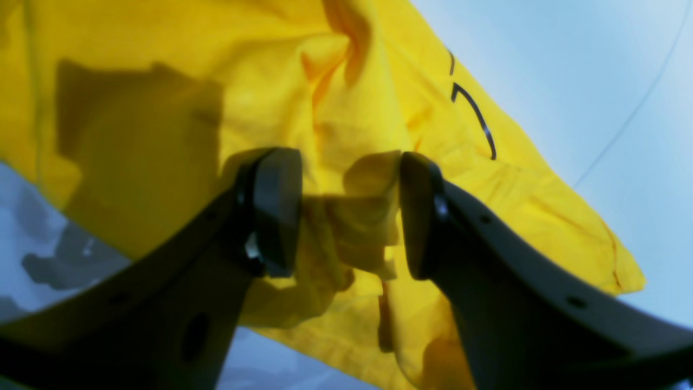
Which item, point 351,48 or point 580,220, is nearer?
point 351,48

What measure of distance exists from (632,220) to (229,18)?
1.113 feet

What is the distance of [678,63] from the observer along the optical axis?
0.687 feet

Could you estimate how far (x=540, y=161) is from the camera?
0.187 meters

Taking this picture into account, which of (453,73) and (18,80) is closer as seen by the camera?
(18,80)

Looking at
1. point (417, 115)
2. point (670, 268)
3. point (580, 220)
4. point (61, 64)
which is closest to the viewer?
point (61, 64)

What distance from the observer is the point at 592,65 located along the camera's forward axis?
0.190 meters

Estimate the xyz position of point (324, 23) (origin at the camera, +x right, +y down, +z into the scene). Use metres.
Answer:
(-0.010, -0.070, 0.120)

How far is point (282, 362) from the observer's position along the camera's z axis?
0.206m

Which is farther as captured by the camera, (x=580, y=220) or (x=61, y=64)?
(x=580, y=220)

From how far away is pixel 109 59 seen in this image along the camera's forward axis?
106 millimetres

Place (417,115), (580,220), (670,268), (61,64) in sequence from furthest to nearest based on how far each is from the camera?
(670,268) > (580,220) > (417,115) > (61,64)

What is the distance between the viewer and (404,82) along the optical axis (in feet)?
0.456

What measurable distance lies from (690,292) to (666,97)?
26.6cm

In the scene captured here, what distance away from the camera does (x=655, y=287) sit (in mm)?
306

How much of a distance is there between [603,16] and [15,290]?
359mm

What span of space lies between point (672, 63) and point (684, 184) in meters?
0.121

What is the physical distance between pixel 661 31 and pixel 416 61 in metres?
0.194

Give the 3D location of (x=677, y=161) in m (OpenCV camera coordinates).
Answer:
(0.279, -0.029, 0.246)

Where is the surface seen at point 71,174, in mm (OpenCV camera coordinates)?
(-105, -8, 112)

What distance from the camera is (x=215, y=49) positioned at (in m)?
0.112

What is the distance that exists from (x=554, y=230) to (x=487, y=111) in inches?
3.69

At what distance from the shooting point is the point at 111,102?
0.108 m
